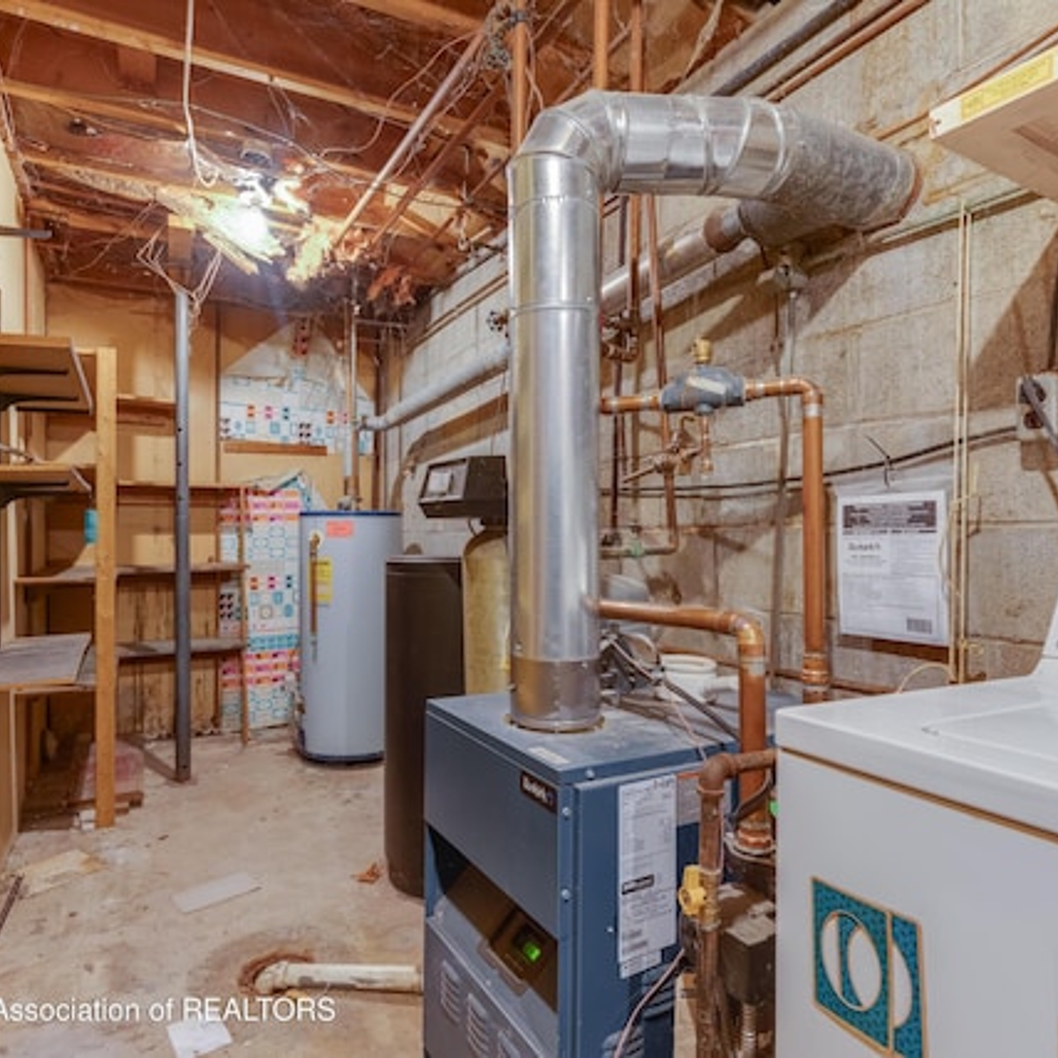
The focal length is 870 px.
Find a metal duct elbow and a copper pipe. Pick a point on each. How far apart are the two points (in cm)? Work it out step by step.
Metal duct elbow: at (573, 325), depth ≈ 175.7 cm
Copper pipe: at (811, 526), depth ≈ 195.0 cm
Gap in the image plane ≈ 68.8 cm
Depth gap = 195.0 - 175.7 = 19.3 cm
Total distance = sqrt(gap in the image plane^2 + depth gap^2) = sqrt(68.8^2 + 19.3^2) = 71.5 cm
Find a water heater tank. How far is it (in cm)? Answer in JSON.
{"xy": [343, 633], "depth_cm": 412.7}
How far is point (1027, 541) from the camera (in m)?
1.80
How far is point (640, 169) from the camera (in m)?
1.88
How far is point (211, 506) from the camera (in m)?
4.78
